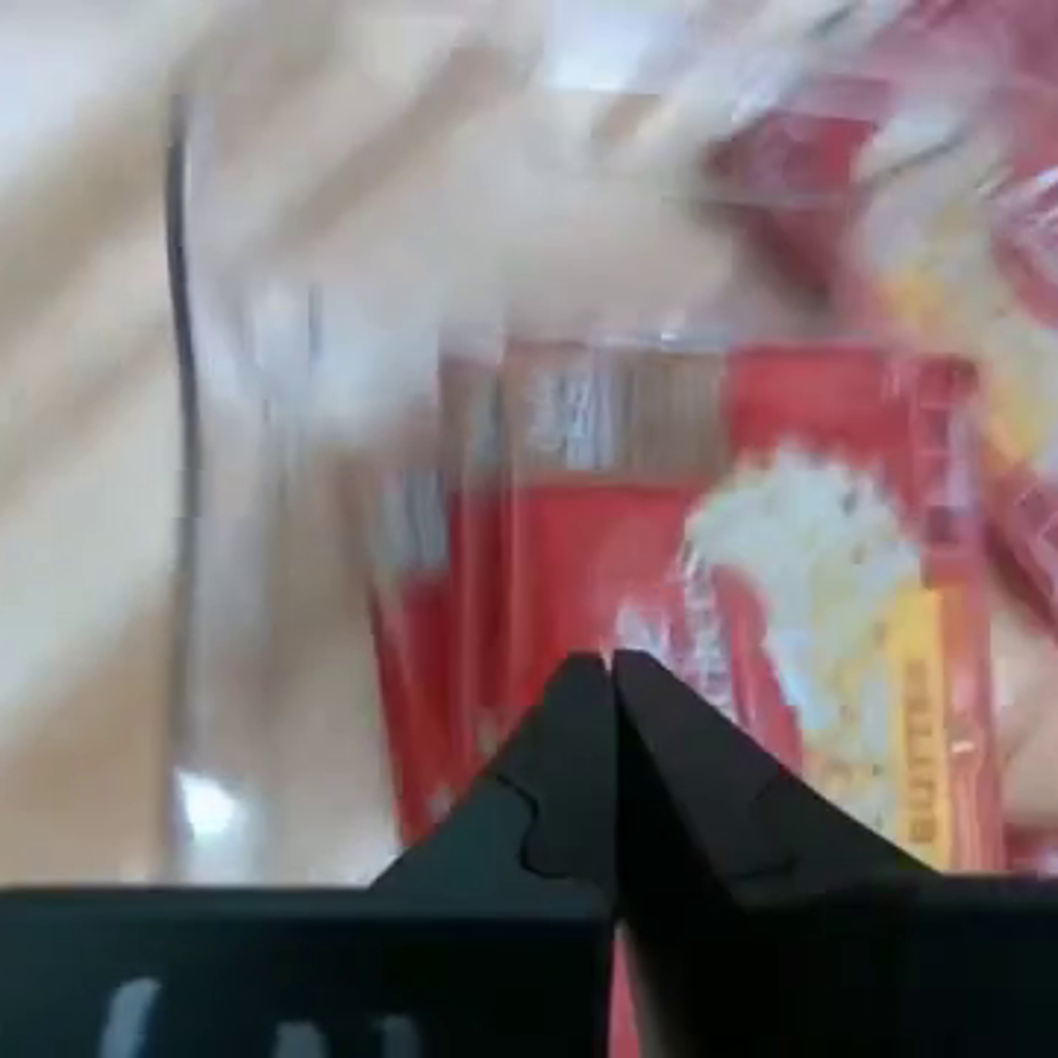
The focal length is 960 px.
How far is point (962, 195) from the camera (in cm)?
24.5
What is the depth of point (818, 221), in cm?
23.8
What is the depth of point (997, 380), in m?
0.244
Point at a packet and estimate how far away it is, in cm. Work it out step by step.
Location: (747, 515)
Edges: (511, 613), (984, 603)
Size in the image = √((984 − 511)² + (613 − 603)²) = 473 px
True size ≈ 9.7 cm
Depth = focal length × true size / size in the image = 960 × 9.7 / 473 = 19.7 cm
